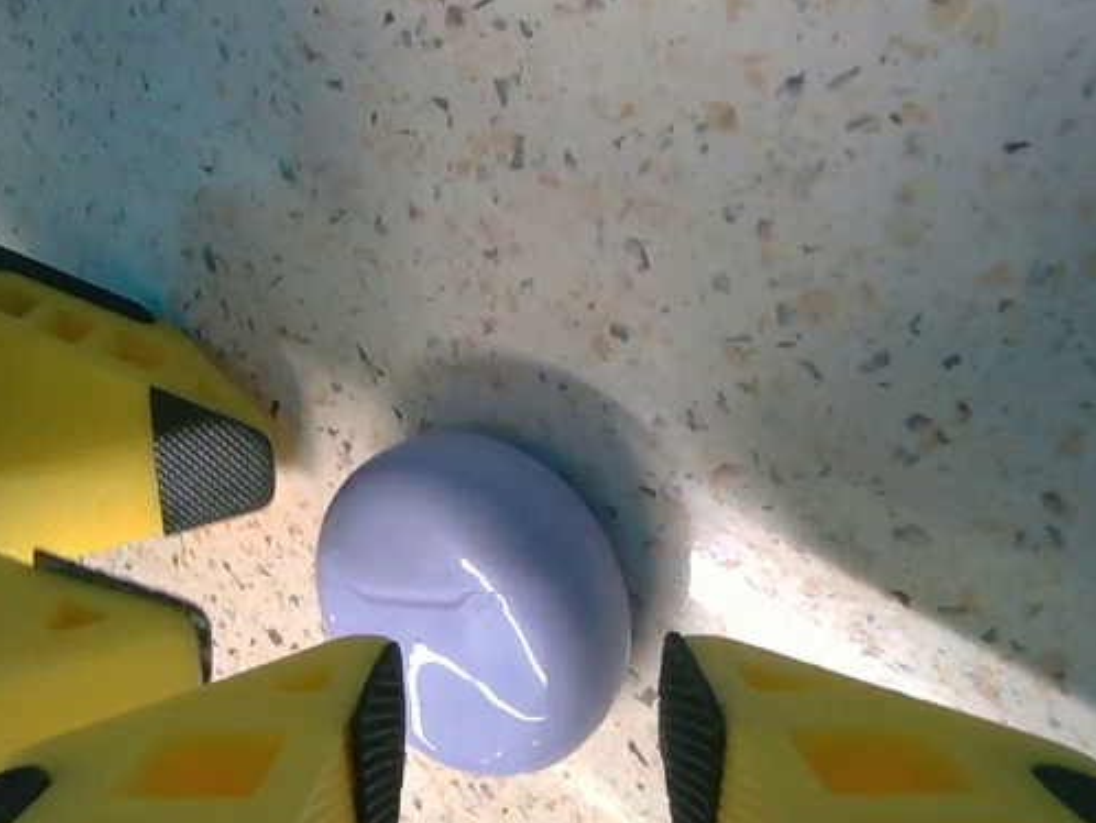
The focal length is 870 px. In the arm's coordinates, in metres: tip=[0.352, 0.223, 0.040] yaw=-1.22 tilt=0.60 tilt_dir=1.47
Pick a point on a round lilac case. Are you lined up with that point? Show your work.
Round lilac case: pixel (463, 555)
Where the gripper would land if lowered vertically: (598, 612)
Error right in the image ≈ -0.016 m
Error up in the image ≈ 0.005 m
Image right, in the arm's axes = (cos(yaw), sin(yaw)) = (cos(-1.22), sin(-1.22)) = (0.344, -0.939)
Image up, in the arm's axes = (-sin(yaw), cos(yaw)) = (0.939, 0.344)
Move = error right × image right + error up × image up = -0.016 × (0.344, -0.939) + 0.005 × (0.939, 0.344) = (-0.001, 0.017) m
New position = tip + move = (0.352, 0.223) + (-0.001, 0.017) = (0.351, 0.240) m
Distance to move = √((-0.001)² + 0.017²) = 0.017 m
Lined up (within 0.02 m)? 0.017 < 0.02, so yes
